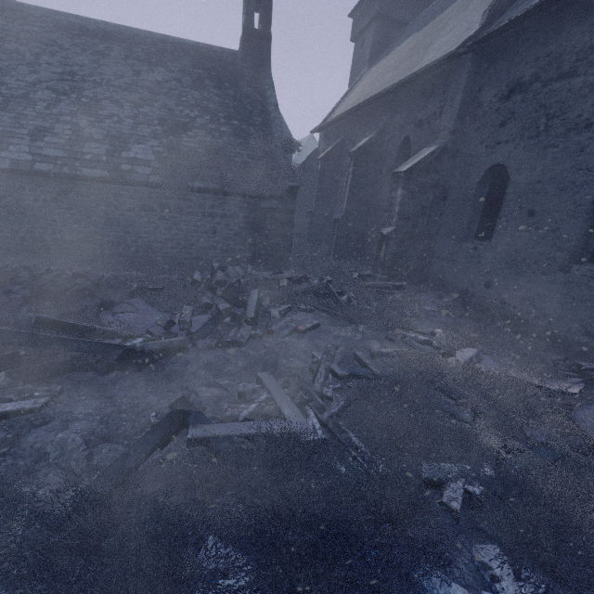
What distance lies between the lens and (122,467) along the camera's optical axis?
2.79m

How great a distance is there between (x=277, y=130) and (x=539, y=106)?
326 inches

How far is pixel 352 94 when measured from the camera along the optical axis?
18281 millimetres

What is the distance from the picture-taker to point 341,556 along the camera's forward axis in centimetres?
234

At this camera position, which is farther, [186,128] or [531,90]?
[186,128]

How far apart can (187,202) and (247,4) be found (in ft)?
33.7

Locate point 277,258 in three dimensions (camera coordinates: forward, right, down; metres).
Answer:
(10.94, -0.70, -1.42)

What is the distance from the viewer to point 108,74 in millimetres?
11109

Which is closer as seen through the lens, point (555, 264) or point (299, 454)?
point (299, 454)

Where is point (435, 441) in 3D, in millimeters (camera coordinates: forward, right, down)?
(3473, 1622, 1687)

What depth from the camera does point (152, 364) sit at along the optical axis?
5000 mm

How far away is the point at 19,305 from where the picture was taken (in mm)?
5602

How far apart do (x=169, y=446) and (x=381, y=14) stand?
24.8m

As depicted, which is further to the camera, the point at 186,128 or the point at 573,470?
the point at 186,128

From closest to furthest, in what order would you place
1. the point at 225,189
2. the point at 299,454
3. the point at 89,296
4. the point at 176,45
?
the point at 299,454 < the point at 89,296 < the point at 225,189 < the point at 176,45

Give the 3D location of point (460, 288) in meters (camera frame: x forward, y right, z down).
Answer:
(8.80, 4.85, -0.26)

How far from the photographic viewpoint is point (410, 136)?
10633 millimetres

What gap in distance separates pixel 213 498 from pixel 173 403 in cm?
152

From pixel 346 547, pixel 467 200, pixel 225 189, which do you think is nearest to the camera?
pixel 346 547

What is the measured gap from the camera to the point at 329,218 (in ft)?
57.2

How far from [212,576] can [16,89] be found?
47.4 ft

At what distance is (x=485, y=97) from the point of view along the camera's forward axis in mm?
8062

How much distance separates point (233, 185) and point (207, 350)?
6394 mm
